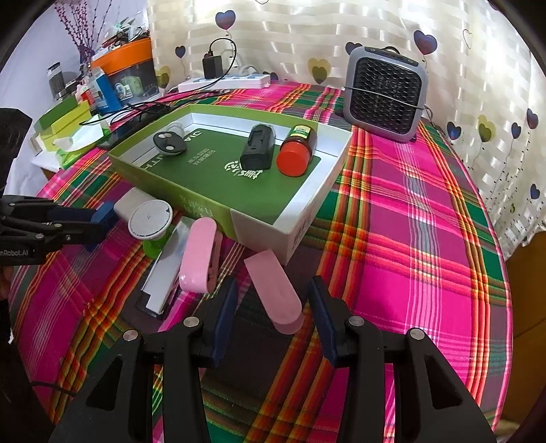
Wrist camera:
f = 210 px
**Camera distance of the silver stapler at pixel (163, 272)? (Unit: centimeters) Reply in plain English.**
Along the camera's viewing axis, the silver stapler at pixel (163, 272) is 12.2 cm out.

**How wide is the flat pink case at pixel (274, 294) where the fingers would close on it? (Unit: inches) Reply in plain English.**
Measured across, the flat pink case at pixel (274, 294) comes to 0.7 in.

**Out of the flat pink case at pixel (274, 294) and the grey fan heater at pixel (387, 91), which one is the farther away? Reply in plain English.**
Of the flat pink case at pixel (274, 294) and the grey fan heater at pixel (387, 91), the one farther from the camera is the grey fan heater.

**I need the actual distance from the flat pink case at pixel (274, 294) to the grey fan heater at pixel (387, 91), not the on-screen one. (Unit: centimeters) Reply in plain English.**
Going straight from the flat pink case at pixel (274, 294) to the grey fan heater at pixel (387, 91) covers 28.3 cm.

